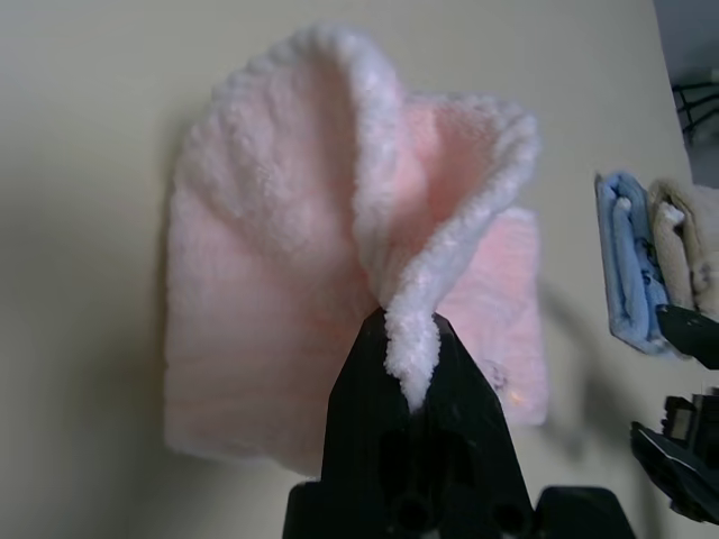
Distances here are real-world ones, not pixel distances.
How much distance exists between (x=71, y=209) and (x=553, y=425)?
301mm

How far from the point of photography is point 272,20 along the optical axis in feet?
0.739

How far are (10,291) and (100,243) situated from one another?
0.030 meters

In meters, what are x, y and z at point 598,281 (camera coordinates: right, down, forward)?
(0.216, 0.008, 0.397)

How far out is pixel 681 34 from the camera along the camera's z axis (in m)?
1.748

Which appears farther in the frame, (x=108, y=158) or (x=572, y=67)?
(x=572, y=67)

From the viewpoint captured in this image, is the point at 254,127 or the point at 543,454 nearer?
the point at 254,127

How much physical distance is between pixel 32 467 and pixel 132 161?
0.107 meters

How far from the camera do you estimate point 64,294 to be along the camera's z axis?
14.4 cm

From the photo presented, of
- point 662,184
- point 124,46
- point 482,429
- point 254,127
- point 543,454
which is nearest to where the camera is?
point 482,429

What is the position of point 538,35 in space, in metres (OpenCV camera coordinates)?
(0.179, -0.237, 0.436)

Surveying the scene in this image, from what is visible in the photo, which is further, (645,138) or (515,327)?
(645,138)

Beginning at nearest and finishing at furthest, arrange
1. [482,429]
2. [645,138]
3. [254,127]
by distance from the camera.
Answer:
1. [482,429]
2. [254,127]
3. [645,138]

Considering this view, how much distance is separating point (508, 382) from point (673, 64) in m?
2.339

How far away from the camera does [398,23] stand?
29.3cm

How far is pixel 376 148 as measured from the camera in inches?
4.28

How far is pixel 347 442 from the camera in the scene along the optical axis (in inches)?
2.77

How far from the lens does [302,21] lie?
238 mm

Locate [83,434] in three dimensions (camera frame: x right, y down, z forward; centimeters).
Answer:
(-8.8, 5.1, 13.9)

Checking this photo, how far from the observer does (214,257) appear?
0.132 m

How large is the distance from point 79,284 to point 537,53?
44.3 centimetres

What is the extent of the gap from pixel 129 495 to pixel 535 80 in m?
0.437

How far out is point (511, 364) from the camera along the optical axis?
0.215 meters
